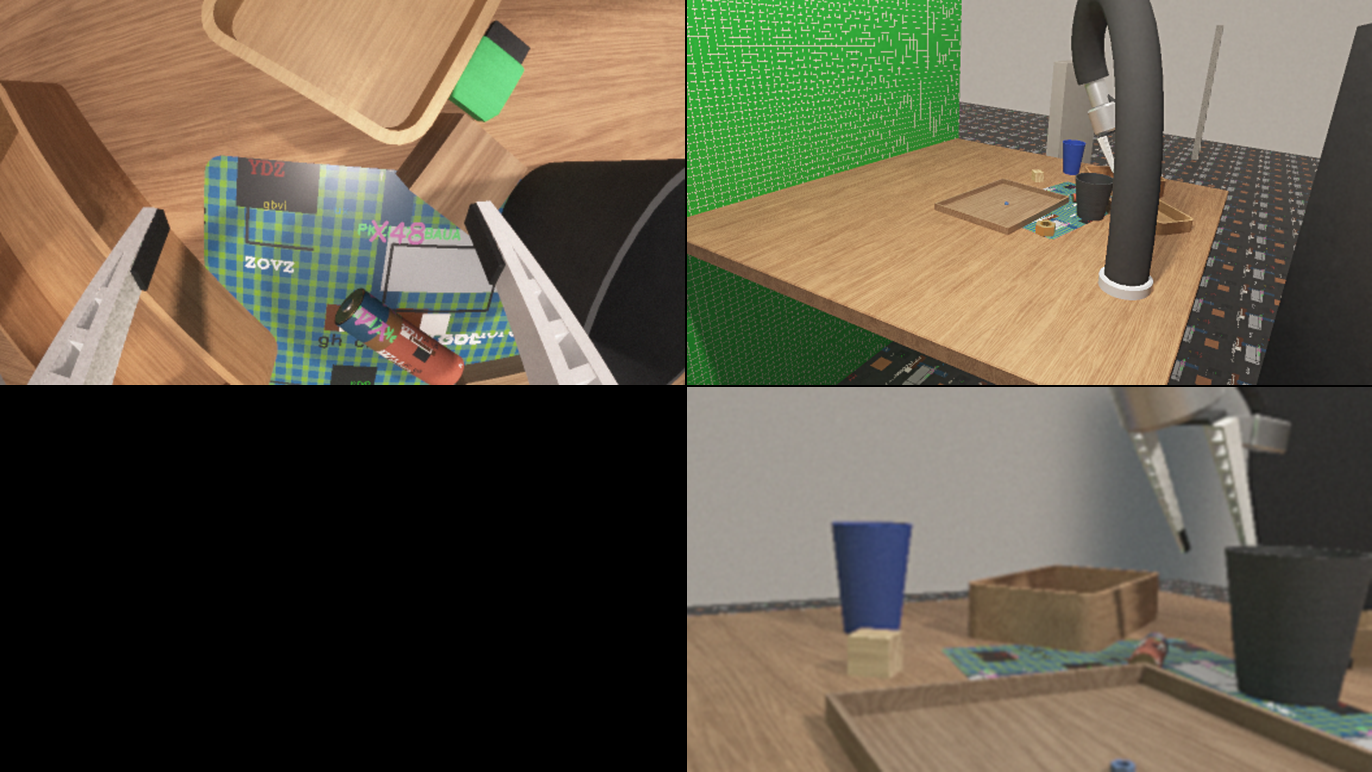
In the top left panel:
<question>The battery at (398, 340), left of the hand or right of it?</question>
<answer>From what I can see, right.</answer>
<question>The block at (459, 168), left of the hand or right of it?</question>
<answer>From what I can see, right.</answer>
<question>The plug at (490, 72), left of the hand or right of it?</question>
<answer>From what I can see, right.</answer>
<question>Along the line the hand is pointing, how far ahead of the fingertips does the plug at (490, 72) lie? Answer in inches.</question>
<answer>About 2.7 inches along the axis.</answer>
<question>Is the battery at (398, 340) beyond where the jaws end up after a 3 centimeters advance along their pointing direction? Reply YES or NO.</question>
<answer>NO</answer>
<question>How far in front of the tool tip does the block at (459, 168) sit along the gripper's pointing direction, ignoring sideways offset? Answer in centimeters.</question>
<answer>Around 3.6 centimeters to go.</answer>
